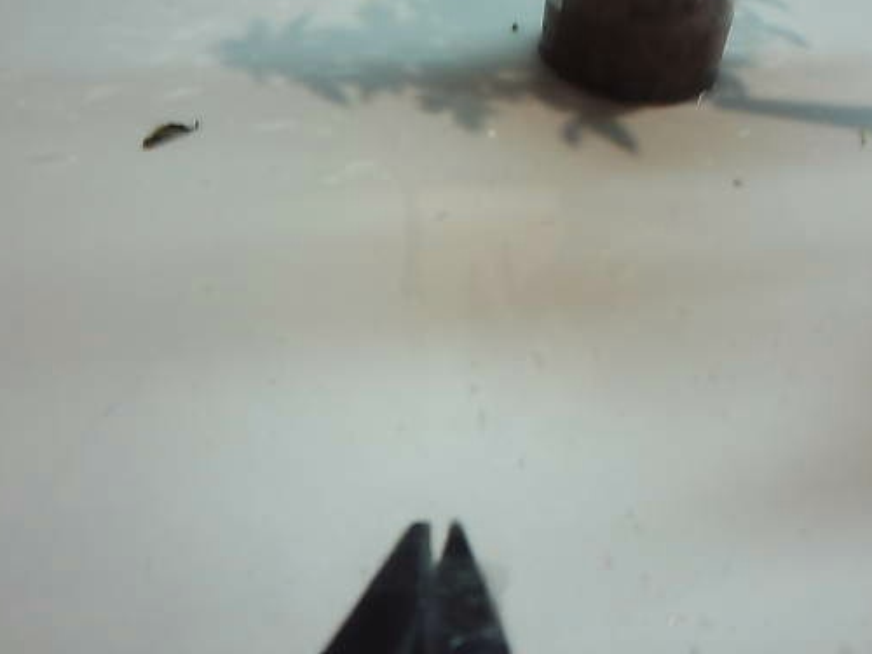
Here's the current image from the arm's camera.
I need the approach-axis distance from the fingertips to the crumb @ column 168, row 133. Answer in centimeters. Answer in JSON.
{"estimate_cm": 26.6}
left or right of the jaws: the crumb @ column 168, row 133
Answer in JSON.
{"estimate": "left"}
